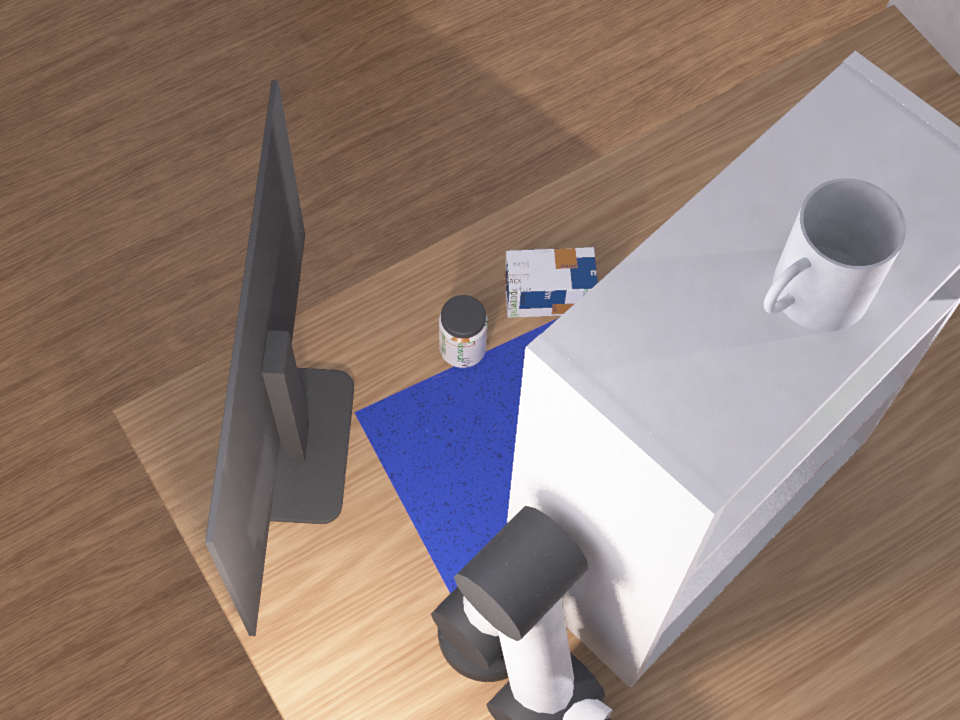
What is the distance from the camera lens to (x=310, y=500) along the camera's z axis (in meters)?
1.873

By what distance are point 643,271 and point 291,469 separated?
0.733 meters

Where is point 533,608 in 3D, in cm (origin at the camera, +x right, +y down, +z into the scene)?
(5.4, 25.2, 145.7)

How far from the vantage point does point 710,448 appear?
124.4 centimetres

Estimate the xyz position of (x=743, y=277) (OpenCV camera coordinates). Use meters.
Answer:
(0.242, -0.076, 1.319)

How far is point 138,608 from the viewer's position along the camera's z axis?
2.777 metres

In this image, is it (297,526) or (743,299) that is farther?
(297,526)

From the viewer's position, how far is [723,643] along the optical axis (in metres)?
1.811

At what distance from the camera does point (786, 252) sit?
1262mm

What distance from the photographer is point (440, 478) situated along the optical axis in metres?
1.901

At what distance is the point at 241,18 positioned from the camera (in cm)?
340.8

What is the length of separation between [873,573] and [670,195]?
2.022 feet

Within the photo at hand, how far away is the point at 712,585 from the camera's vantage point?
1825mm

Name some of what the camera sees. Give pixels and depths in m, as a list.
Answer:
- jar [463,331]: 1.883 m
- mug [845,237]: 1.307 m

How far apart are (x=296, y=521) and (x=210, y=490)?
4.90 inches

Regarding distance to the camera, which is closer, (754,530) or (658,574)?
(658,574)

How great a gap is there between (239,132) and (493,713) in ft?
6.265

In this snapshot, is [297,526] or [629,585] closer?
[629,585]
